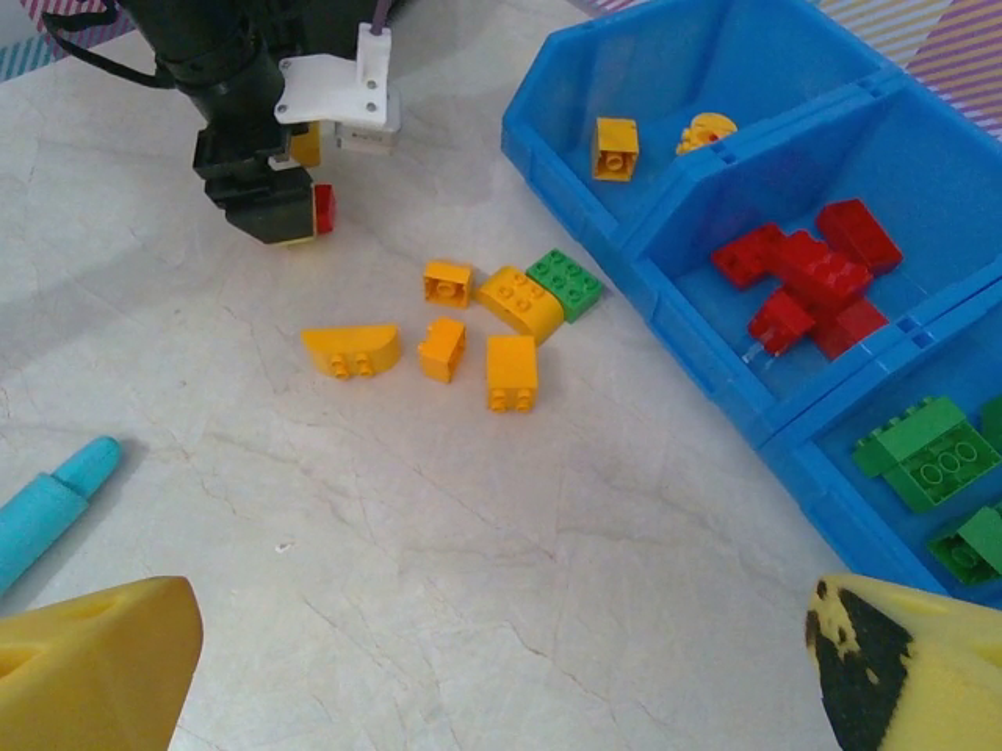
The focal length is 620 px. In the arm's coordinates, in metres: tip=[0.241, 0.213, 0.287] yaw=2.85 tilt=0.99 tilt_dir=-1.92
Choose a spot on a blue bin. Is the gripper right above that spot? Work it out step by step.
Blue bin: at (689, 344)
Spot straight below the gripper: (459, 701)
Offset right in the picture ≈ 0.141 m
Offset up in the picture ≈ 0.200 m
Picture right, in the arm's axes = (cos(yaw), sin(yaw)) = (cos(2.85), sin(2.85)) = (-0.958, 0.287)
Picture up, in the arm's axes = (-sin(yaw), cos(yaw)) = (-0.287, -0.958)
Move = offset right · picture right + offset up · picture up = 0.141 · (-0.958, 0.287) + 0.200 · (-0.287, -0.958) = (-0.192, -0.151) m
Goal = tip + move = (0.241, 0.213) + (-0.192, -0.151) = (0.049, 0.062) m
Distance to move = √((-0.192)² + (-0.151)²) = 0.244 m
Lined up (within 0.02 m)? 0.244 ≥ 0.02, so no
